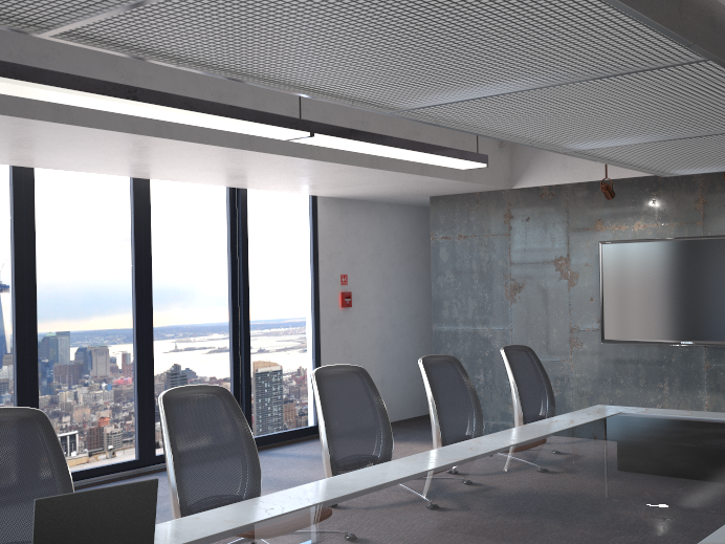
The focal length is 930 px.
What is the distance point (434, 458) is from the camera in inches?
174

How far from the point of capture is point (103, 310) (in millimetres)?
7803

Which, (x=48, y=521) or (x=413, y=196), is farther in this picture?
(x=413, y=196)

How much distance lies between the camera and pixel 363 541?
3.01 m

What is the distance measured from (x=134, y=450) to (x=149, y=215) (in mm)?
2051

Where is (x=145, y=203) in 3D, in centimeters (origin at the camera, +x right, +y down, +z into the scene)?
(-191, -60, 816)

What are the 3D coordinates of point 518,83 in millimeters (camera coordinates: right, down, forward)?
(577, -699, 3453)

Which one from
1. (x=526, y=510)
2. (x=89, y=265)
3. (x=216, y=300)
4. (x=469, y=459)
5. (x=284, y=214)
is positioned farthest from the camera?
(x=284, y=214)

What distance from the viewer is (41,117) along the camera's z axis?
5.18m

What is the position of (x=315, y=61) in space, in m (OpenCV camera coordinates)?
(-0.15, -0.69, 3.05)

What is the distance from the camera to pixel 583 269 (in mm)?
8947

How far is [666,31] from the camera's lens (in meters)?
2.71

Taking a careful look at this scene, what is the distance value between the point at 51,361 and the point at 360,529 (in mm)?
4923

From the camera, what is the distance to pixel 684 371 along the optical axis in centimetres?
834

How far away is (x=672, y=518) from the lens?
127 inches

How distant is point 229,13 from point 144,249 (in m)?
5.88

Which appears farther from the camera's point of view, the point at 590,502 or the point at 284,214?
the point at 284,214

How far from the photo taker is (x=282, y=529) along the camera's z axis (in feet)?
10.4

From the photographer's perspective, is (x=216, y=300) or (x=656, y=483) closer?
(x=656, y=483)

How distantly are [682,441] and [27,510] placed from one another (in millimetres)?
3189

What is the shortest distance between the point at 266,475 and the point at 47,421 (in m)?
4.62

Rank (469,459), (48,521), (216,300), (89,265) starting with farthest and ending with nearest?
(216,300) > (89,265) > (469,459) > (48,521)

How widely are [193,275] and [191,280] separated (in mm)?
54
